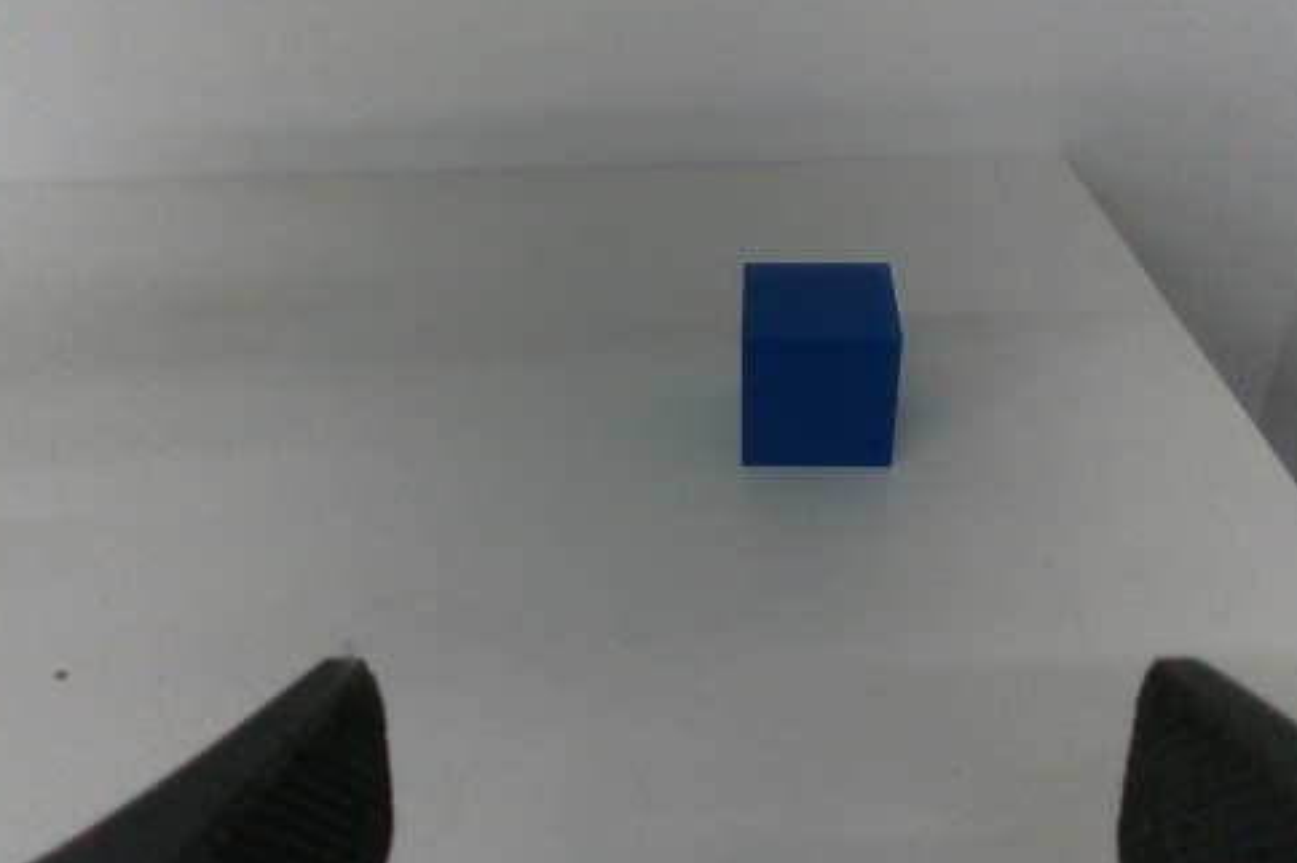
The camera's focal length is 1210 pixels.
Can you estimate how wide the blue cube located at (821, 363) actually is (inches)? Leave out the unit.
2
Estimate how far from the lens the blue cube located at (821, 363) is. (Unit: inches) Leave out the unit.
14
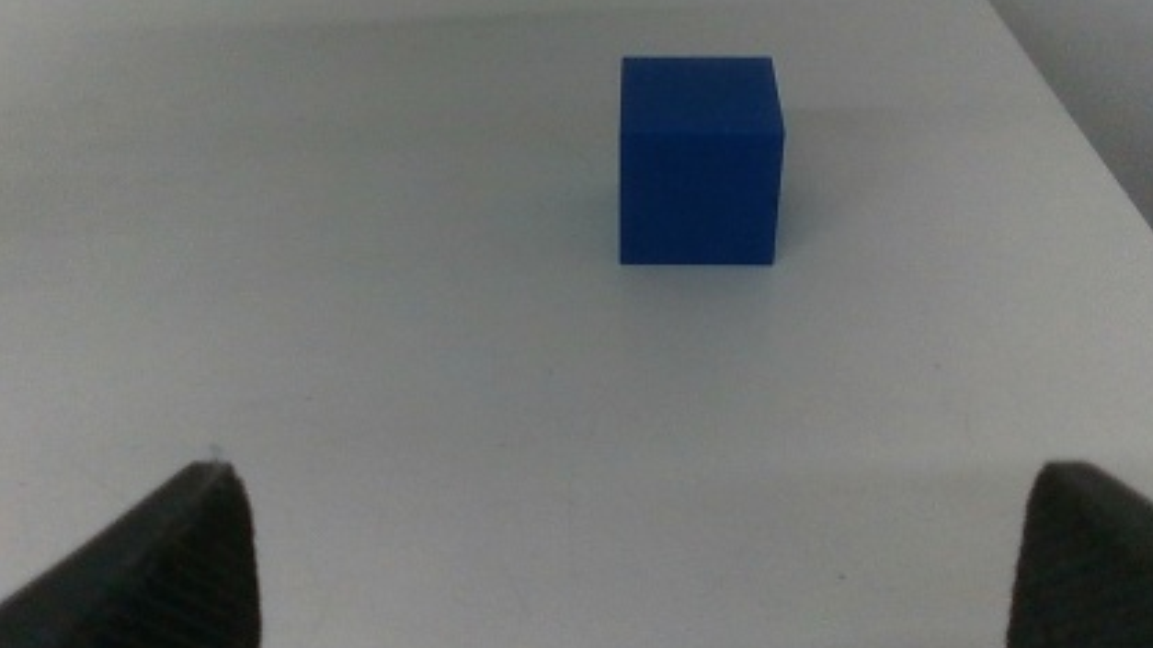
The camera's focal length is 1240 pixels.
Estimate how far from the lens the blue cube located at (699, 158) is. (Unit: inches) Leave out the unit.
15
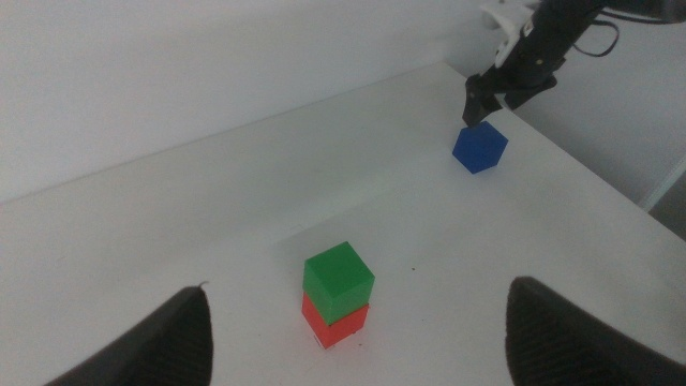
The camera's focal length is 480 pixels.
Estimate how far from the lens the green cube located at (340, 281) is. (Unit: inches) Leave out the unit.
18
